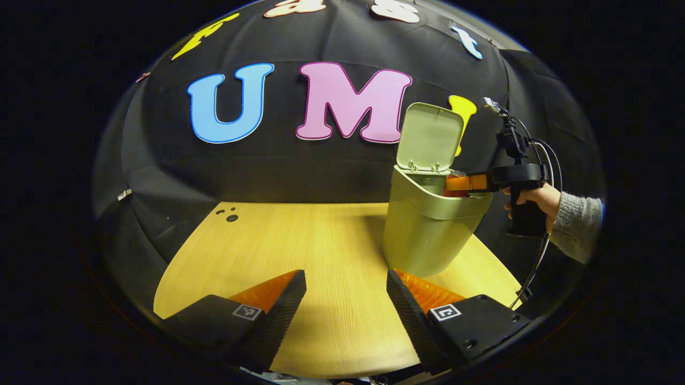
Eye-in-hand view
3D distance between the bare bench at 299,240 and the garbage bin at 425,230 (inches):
14.0
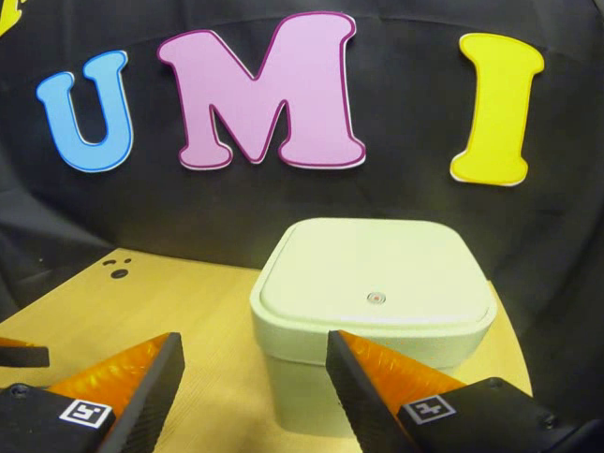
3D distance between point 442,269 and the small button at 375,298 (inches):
3.2
